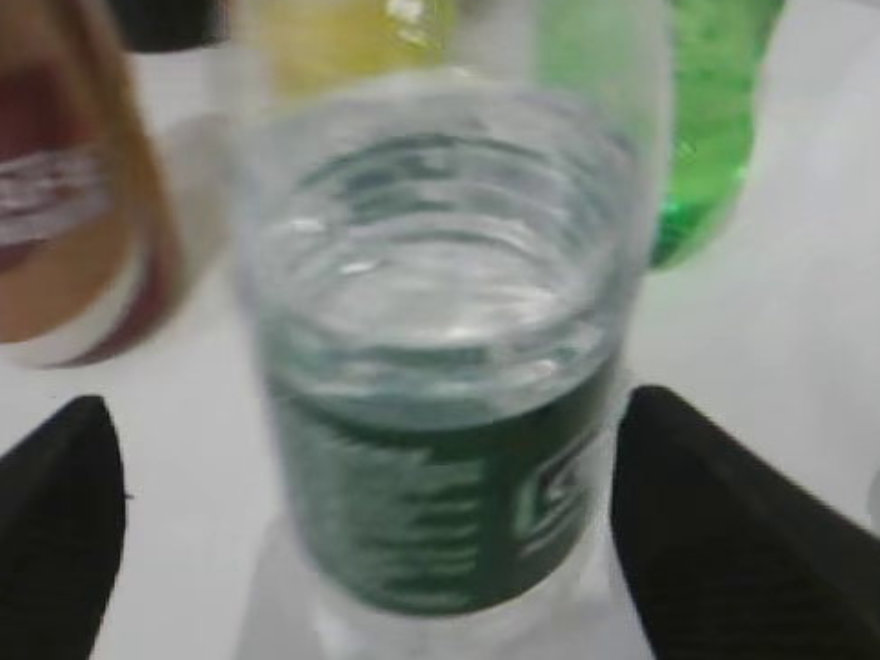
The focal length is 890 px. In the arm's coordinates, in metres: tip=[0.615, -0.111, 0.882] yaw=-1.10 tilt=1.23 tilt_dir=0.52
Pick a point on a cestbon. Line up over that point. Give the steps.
Cestbon: pixel (435, 366)
Spot straight below the gripper: (371, 465)
Gap right in the picture: about 0.010 m
Gap up in the picture: about -0.001 m
Picture right, in the arm's axes = (cos(yaw), sin(yaw)) = (cos(-1.10), sin(-1.10)) = (0.454, -0.891)
Picture up, in the arm's axes = (-sin(yaw), cos(yaw)) = (0.891, 0.454)
Move = gap right * picture right + gap up * picture up = 0.010 * (0.454, -0.891) + (-0.001) * (0.891, 0.454) = (0.004, -0.009) m
New position = tip + move = (0.615, -0.111) + (0.004, -0.009) = (0.619, -0.120) m
Length of the move = sqrt(0.004^2 + (-0.009)^2) = 0.010 m
Lined up to begin with (within 0.02 m)? 0.010 < 0.02, so yes
